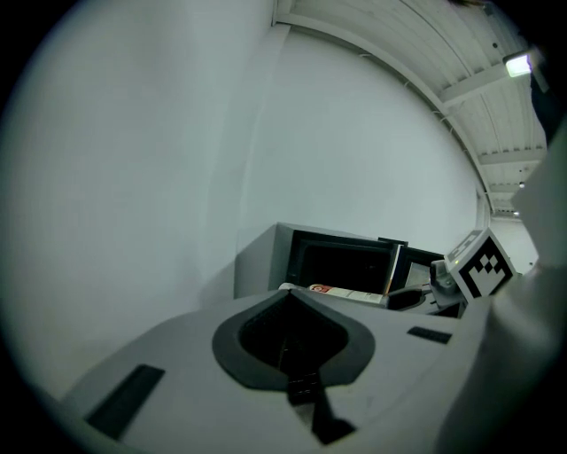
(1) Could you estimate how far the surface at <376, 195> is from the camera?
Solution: approx. 728 mm
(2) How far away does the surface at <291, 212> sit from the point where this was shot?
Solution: approx. 654 mm
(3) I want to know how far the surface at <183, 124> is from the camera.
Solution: approx. 294 mm
